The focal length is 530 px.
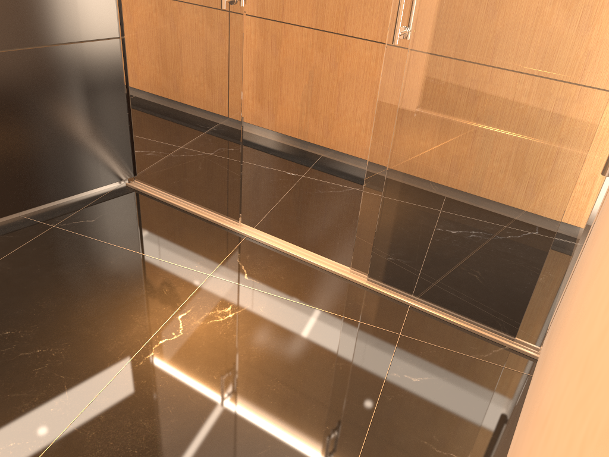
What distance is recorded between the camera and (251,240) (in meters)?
3.02

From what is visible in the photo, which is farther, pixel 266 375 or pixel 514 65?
pixel 266 375

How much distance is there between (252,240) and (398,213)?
0.94 m

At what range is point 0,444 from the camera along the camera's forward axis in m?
1.81

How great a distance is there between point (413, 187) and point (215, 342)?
1114 mm

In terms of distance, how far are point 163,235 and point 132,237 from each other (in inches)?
6.6

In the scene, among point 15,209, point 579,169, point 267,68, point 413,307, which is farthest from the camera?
point 267,68

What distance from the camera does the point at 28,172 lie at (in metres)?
2.92

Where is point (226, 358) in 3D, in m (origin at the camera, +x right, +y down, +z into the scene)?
(-0.33, 0.55, 2.23)

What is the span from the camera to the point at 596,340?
89 centimetres

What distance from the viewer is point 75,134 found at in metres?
3.04

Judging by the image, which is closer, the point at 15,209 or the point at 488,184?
the point at 488,184

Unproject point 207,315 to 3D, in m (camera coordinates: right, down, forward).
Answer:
(-0.45, 0.40, 2.45)

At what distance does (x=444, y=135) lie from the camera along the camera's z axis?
2195 millimetres

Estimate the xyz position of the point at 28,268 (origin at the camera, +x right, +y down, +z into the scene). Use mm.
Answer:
(-1381, 198, 2642)

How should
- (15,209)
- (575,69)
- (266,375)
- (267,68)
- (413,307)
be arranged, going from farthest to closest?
(267,68)
(15,209)
(413,307)
(266,375)
(575,69)

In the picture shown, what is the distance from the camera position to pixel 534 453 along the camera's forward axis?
44.1 inches

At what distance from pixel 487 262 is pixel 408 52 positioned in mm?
965

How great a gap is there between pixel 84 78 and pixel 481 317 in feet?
8.04

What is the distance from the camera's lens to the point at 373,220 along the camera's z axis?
2.59 metres

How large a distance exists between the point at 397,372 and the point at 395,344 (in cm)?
17

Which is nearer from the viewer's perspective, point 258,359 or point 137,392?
point 137,392

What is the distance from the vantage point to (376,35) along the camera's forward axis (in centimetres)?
346
